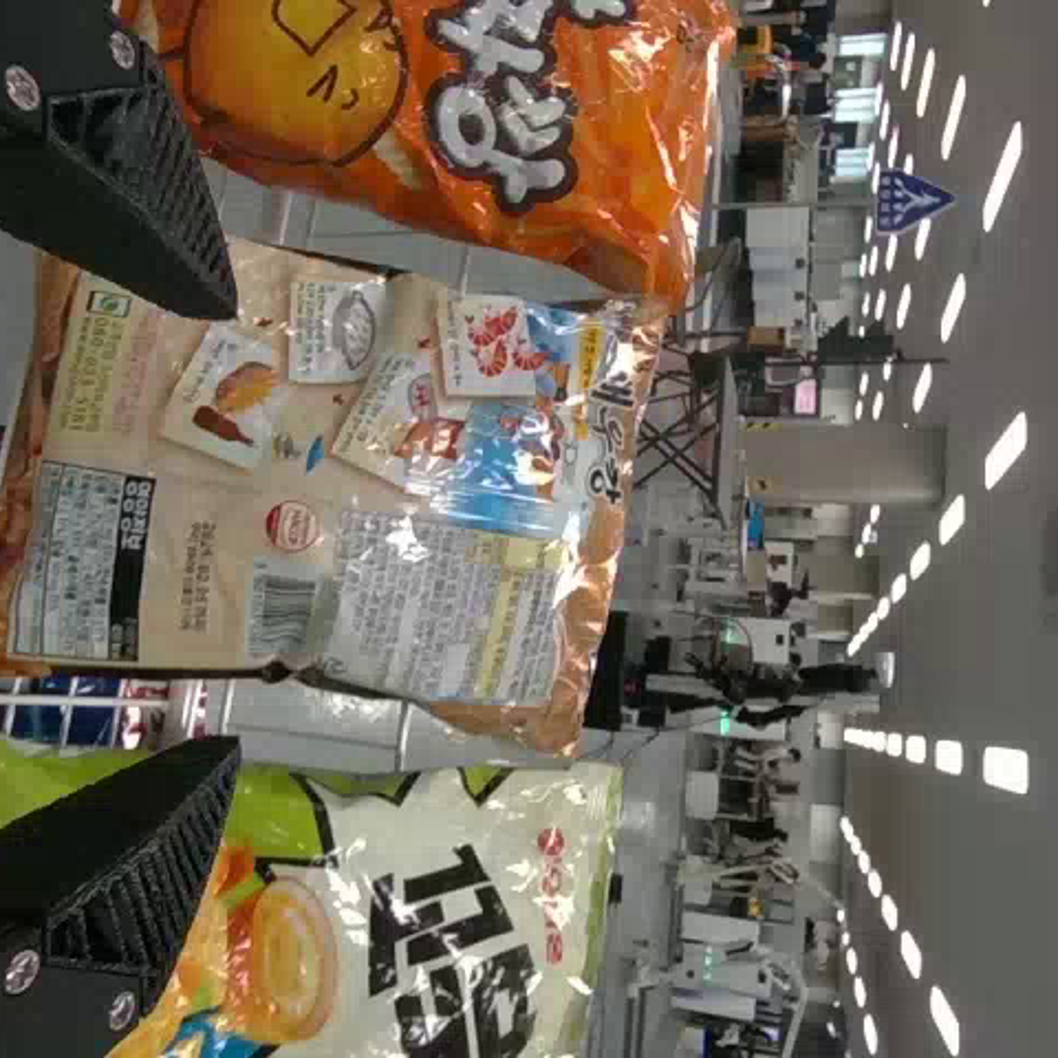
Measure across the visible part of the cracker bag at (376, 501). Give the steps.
Actual size ≈ 19.6 cm
Opposite edges: (12, 441), (619, 541)
Size in pixels = √((619 - 12)² + (541 - 441)²) = 615 px
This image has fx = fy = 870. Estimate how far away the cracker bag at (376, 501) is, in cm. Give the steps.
Distance = focal length × actual size / size in pixels = 870 × 19.6 / 615 = 27.7 cm
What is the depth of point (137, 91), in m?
0.130
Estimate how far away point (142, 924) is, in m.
0.114
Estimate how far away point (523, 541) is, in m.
0.290
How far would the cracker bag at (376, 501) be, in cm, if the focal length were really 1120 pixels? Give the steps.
Distance = focal length × actual size / size in pixels = 1120 × 19.6 / 615 = 35.7 cm
